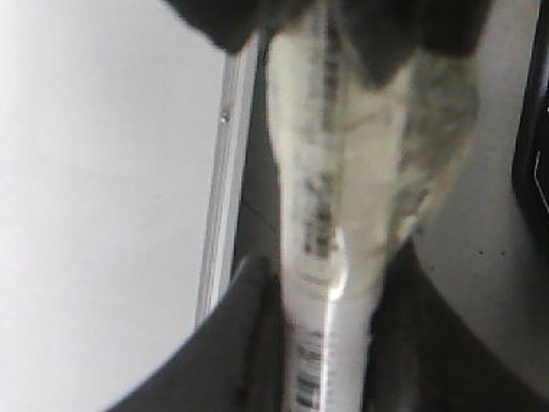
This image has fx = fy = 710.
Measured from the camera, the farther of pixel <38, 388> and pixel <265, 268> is pixel <38, 388>.
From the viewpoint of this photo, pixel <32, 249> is 11 inches away.
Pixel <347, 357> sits 4 inches from the camera.
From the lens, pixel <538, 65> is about 35 inches away.
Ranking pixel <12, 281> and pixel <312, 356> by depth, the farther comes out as pixel <12, 281>.
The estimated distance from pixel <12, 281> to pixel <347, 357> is 8 inches.
